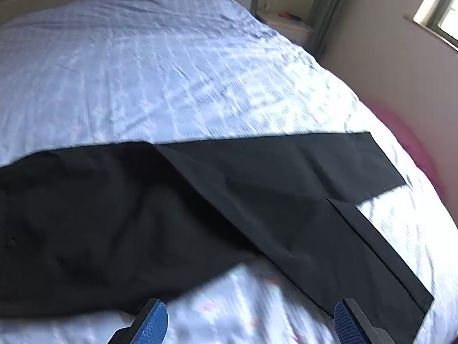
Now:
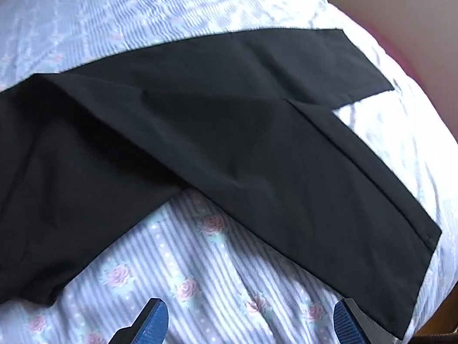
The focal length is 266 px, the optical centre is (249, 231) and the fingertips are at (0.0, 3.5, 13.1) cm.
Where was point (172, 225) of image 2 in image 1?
[246, 278]
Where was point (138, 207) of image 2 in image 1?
[222, 261]
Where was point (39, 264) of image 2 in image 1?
[143, 288]
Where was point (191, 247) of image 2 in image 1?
[258, 294]
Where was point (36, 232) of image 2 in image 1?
[143, 264]
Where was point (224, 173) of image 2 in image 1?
[283, 247]
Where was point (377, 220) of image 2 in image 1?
[383, 289]
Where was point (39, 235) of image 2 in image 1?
[145, 268]
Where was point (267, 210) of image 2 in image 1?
[310, 275]
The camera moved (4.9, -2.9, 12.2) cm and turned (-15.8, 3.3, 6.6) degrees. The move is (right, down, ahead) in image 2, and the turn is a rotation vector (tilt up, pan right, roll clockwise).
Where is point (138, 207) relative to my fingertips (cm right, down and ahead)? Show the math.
Same point in image 1: (222, 261)
Lens distortion: too large to triangulate
Depth ~ 22.8 cm
Right of the camera ~ -10.3 cm
Down from the camera ~ -2.2 cm
Offset = (right, down, depth) - fingertips = (-10.3, -2.2, 22.8) - (0.0, 3.5, 13.1) = (-10.3, -5.7, 9.7) cm
Between the fingers? no
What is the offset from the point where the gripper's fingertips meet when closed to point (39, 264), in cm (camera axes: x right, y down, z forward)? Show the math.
Same point in image 1: (143, 288)
Lens distortion: too large to triangulate
Depth ~ 17.6 cm
Right of the camera ~ -18.3 cm
Down from the camera ~ 2.9 cm
Offset = (right, down, depth) - fingertips = (-18.3, 2.9, 17.6) - (0.0, 3.5, 13.1) = (-18.3, -0.6, 4.5) cm
Between the fingers? no
